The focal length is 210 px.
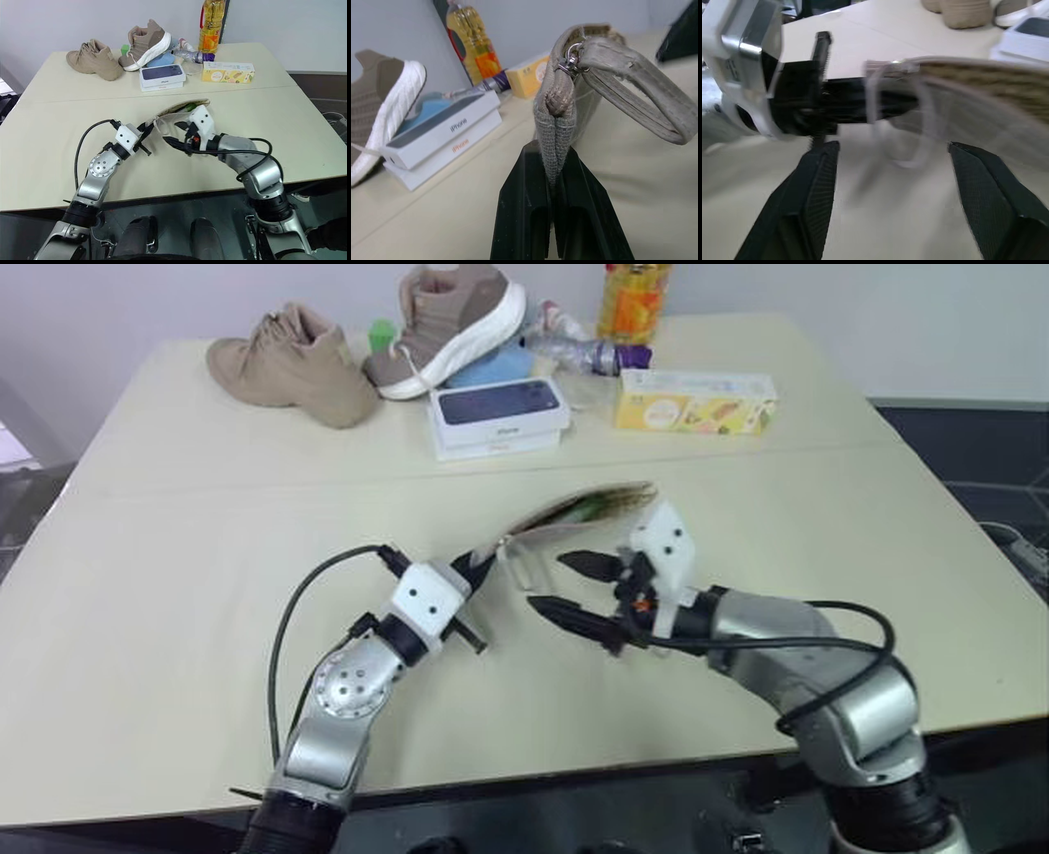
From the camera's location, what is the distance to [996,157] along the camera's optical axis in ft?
0.25

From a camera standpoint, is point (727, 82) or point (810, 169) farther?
point (727, 82)

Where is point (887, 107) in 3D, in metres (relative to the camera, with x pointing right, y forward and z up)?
(0.010, 0.156, 0.016)

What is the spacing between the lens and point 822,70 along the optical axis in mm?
160

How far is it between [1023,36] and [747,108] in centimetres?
34.1

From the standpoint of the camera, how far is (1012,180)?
65 mm

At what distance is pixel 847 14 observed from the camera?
0.56m

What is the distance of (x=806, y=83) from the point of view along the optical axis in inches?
5.86

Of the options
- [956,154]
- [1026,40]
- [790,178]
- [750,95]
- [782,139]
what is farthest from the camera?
[1026,40]

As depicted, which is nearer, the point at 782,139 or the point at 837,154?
the point at 837,154

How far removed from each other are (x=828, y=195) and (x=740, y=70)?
0.09m

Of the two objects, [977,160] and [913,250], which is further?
[913,250]

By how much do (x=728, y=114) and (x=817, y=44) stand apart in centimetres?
8.7

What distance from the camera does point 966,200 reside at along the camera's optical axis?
8.3 centimetres

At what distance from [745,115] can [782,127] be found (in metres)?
0.03

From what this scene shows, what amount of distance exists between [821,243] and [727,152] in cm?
21.6

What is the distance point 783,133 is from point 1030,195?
15.6 centimetres

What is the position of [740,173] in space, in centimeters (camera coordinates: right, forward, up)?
(-13.0, 21.0, -4.4)

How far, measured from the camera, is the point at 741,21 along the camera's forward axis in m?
0.10

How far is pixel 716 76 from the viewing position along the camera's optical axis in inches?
4.54

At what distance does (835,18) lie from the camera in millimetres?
542

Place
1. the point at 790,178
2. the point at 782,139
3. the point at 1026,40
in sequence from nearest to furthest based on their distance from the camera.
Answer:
the point at 790,178, the point at 782,139, the point at 1026,40

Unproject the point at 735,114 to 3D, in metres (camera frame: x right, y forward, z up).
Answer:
(-0.104, 0.162, 0.012)
